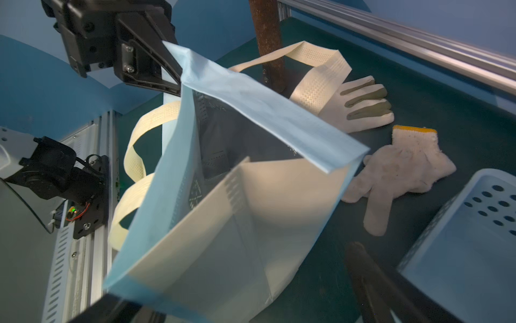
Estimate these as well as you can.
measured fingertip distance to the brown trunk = 38.3 centimeters
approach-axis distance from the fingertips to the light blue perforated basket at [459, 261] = 8.8 centimeters
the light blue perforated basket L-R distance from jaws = Right: 25.6 centimeters
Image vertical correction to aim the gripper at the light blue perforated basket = Down
